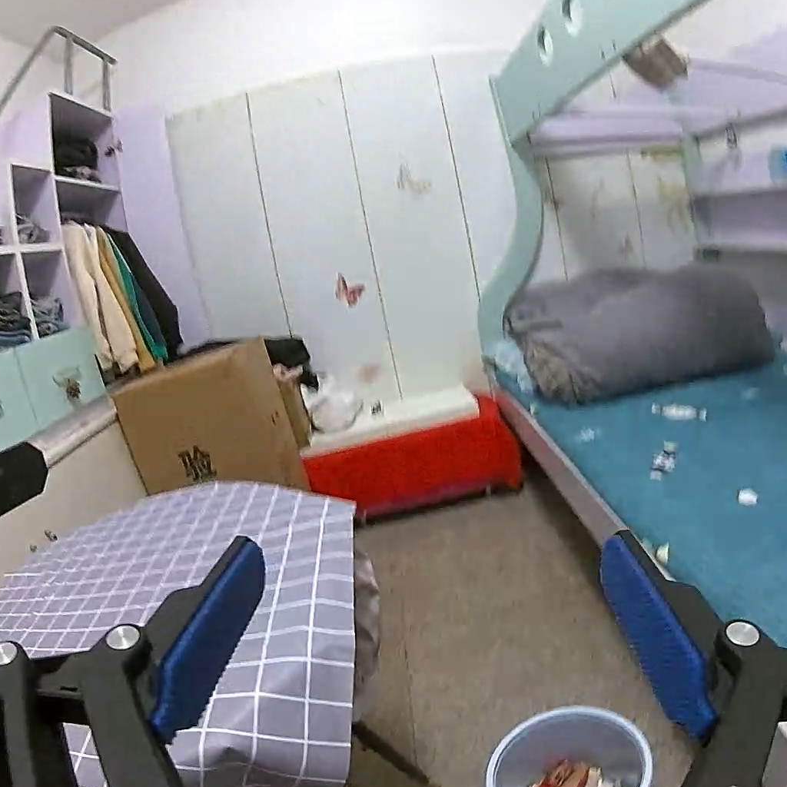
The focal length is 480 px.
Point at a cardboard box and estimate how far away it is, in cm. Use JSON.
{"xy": [291, 392], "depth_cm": 168.6}
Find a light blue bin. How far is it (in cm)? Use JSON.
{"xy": [590, 735], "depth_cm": 62.6}
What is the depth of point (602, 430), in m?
1.223
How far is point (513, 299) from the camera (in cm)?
193.1
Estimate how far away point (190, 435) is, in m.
1.249
